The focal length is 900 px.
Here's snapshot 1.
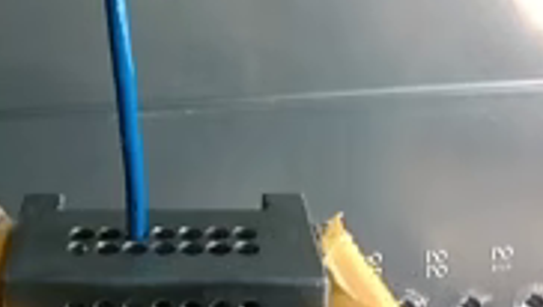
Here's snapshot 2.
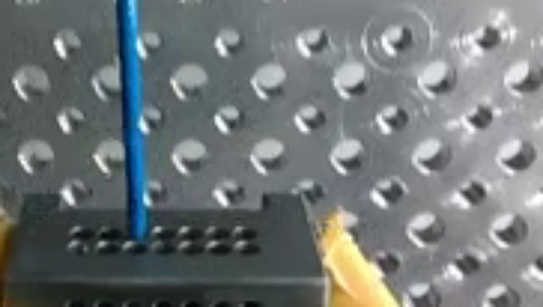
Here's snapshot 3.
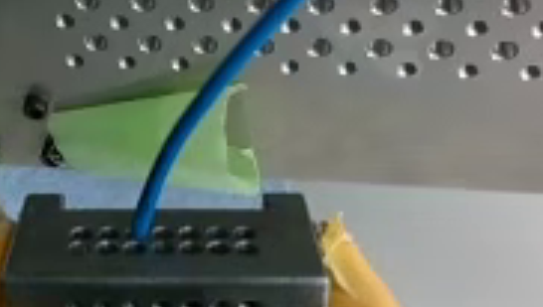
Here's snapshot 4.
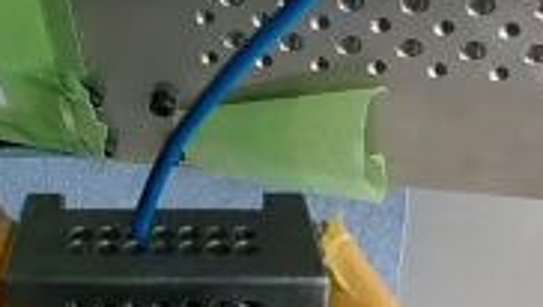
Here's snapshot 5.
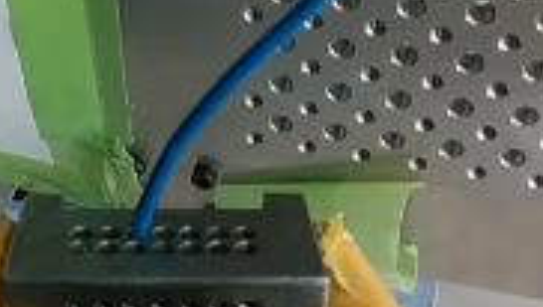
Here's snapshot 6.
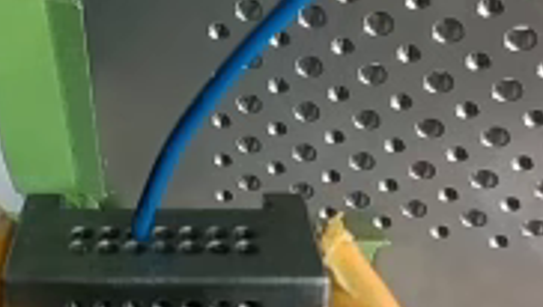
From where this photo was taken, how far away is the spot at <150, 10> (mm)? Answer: Around 298 mm.
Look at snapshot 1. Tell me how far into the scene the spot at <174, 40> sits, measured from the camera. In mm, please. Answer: It's 270 mm away.
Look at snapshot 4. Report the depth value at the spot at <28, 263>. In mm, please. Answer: Looks like 111 mm.
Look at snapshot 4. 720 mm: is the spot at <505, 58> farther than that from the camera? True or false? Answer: false
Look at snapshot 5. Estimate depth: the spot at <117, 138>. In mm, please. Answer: Depth: 369 mm.
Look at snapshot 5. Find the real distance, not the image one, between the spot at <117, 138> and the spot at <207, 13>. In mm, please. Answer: Estimated: 83 mm.
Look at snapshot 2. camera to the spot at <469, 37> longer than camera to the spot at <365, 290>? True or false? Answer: true
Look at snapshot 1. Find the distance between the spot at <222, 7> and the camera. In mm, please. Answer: 269 mm or so.
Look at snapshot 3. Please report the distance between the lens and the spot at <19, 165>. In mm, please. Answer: About 386 mm from the camera.
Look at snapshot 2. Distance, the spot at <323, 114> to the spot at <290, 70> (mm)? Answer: They're about 14 mm apart.
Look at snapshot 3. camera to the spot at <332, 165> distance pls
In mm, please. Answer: I'd say 375 mm.
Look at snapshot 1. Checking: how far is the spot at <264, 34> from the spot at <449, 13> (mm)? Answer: About 55 mm.
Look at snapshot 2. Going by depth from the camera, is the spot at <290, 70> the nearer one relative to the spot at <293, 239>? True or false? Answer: false
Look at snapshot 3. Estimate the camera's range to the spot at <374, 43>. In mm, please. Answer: Close to 323 mm.
